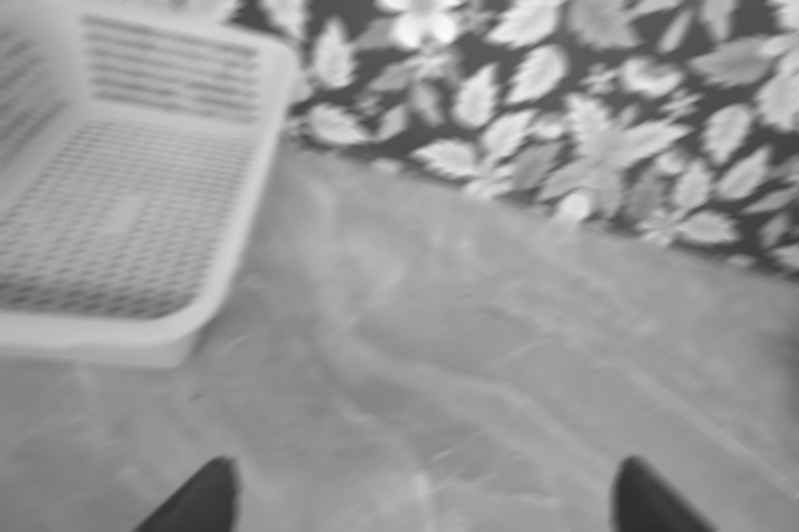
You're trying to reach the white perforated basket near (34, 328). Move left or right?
left

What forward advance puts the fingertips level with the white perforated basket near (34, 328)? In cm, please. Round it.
11

